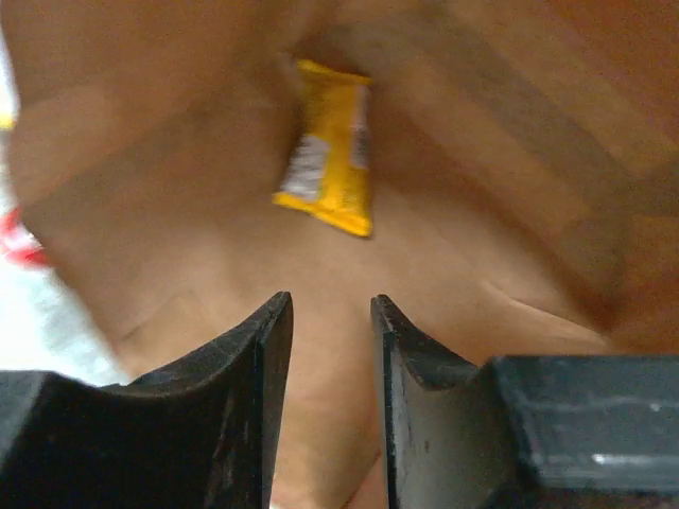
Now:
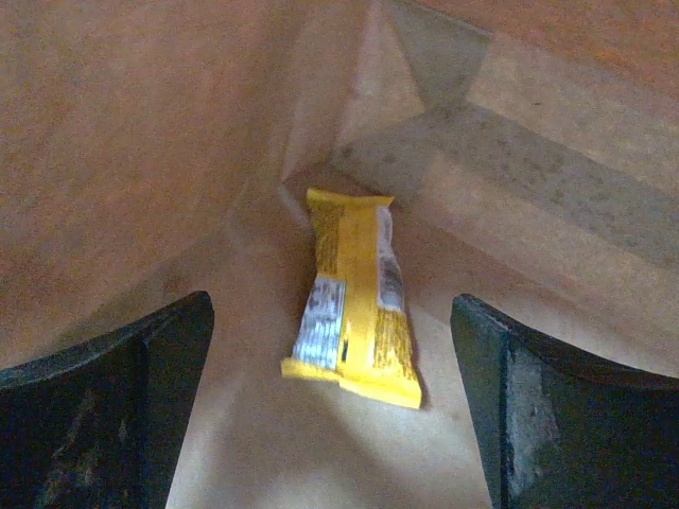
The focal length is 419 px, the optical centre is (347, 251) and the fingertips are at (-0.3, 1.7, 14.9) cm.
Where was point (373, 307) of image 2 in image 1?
[346, 164]
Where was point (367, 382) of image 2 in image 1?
[336, 215]
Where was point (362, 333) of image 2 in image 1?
[336, 182]
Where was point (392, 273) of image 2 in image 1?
[363, 141]
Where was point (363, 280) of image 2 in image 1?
[342, 141]
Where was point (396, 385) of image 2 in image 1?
[355, 220]
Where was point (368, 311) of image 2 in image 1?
[342, 166]
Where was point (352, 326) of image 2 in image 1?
[330, 173]
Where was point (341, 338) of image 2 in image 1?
[320, 183]
